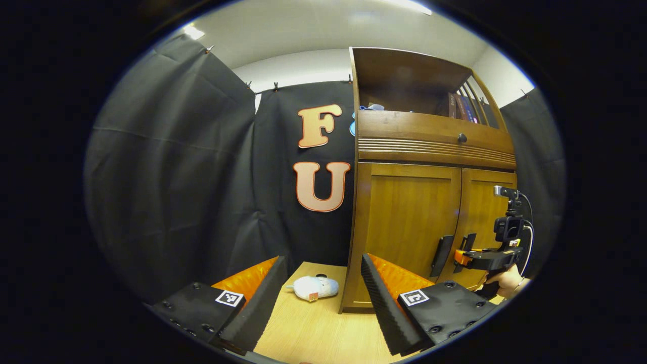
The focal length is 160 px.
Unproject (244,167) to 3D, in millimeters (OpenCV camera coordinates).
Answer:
(-484, -112, 906)

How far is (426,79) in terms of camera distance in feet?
1.868

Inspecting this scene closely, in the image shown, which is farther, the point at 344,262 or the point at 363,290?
the point at 344,262

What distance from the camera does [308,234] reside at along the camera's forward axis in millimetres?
937

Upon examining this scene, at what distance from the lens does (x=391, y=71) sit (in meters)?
0.602

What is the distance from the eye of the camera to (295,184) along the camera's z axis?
948mm

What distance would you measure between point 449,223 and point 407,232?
0.128 metres

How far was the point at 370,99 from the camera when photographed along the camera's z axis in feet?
2.586

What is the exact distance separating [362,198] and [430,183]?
0.180 m

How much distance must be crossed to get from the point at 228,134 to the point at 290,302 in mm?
1023

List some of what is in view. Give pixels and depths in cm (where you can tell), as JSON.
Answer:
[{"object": "wooden shoe cabinet", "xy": [404, 217], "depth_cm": 35.0}, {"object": "white plush toy", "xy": [311, 288], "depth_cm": 50.4}, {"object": "dark knob", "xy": [462, 137]}, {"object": "wooden floor", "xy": [313, 328]}]

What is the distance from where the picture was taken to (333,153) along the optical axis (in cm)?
89.9

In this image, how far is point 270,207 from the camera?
97.0 centimetres

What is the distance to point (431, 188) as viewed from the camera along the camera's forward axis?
33.4 cm

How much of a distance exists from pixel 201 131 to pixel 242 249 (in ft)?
2.575

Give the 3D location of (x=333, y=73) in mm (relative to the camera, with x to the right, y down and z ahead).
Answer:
(82, -1032, 1038)

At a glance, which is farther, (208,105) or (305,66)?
(305,66)

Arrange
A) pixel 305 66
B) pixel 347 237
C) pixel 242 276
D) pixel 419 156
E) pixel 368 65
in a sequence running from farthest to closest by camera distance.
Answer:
pixel 305 66, pixel 347 237, pixel 368 65, pixel 419 156, pixel 242 276
